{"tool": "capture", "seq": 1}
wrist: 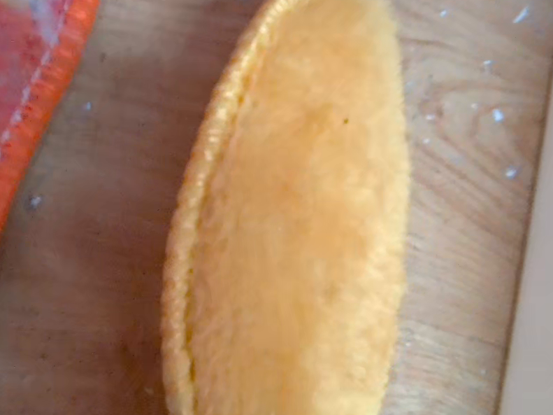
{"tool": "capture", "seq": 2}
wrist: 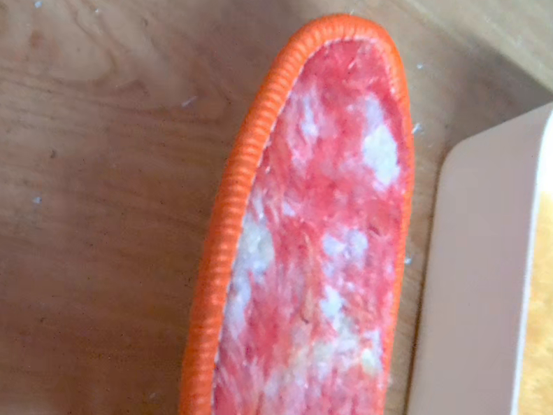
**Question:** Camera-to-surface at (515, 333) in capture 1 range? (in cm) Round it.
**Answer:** 17 centimeters

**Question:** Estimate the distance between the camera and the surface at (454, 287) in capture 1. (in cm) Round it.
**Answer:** 16 centimeters

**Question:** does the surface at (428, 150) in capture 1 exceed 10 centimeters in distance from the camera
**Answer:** yes

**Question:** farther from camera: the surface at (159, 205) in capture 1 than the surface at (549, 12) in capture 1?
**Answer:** no

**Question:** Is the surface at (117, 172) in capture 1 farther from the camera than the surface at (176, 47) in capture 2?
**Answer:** no

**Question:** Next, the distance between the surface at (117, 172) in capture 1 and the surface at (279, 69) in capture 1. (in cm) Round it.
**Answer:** 4 centimeters

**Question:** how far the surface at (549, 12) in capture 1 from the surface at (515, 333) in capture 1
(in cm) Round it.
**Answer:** 10 centimeters

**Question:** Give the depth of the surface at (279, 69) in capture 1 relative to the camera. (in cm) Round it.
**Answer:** 11 centimeters

